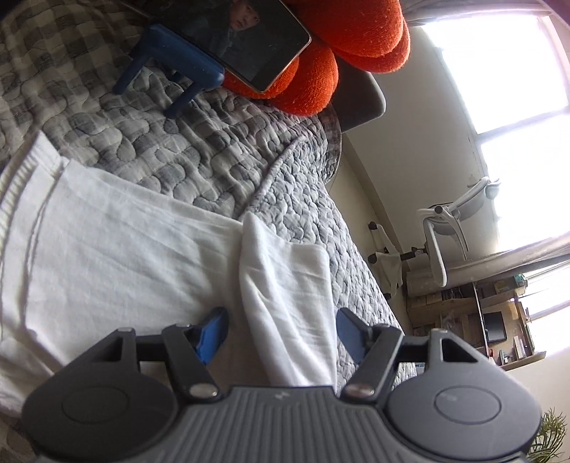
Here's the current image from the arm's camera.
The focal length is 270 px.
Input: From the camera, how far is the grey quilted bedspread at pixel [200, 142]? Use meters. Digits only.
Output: 0.204
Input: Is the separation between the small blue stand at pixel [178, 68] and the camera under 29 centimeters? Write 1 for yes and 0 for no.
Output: 1
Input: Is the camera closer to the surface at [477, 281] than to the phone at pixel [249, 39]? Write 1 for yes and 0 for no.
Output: 0
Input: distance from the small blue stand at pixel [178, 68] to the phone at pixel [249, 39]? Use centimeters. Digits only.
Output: 6.5
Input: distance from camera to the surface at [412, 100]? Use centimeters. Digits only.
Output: 157.1
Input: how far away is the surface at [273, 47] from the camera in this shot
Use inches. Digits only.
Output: 7.0
